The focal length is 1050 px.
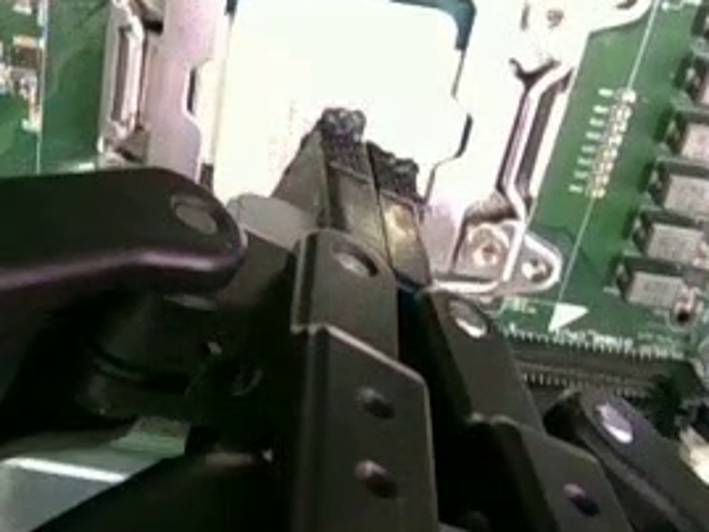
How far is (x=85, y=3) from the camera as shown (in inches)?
7.32

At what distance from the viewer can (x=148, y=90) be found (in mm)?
188

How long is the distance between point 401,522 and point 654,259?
0.471ft

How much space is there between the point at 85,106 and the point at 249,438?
116 millimetres

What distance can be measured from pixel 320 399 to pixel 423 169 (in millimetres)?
112

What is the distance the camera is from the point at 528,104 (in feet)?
0.628

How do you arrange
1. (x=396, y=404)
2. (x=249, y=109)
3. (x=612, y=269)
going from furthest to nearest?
(x=612, y=269), (x=249, y=109), (x=396, y=404)

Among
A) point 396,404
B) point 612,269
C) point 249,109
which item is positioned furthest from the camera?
point 612,269

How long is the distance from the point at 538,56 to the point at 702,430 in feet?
0.270

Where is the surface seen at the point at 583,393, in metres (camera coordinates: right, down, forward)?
(0.026, 0.015, 0.124)

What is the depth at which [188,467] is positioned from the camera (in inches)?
3.38

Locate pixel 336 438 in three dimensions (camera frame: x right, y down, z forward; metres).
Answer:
(-0.002, 0.014, 0.084)

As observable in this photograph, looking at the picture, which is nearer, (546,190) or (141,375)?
(141,375)

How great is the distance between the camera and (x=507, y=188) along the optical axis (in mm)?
199

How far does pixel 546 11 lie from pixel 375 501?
0.124 meters

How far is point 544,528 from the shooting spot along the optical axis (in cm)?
8.8

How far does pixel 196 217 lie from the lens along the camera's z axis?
11.0 cm

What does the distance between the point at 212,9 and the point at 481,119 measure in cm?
5.2

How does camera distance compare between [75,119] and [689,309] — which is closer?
[75,119]

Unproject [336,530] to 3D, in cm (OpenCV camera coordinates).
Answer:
(-0.1, 1.9, 7.4)

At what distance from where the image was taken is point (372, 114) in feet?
0.619

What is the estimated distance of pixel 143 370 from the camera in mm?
106

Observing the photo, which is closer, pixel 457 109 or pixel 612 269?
pixel 457 109
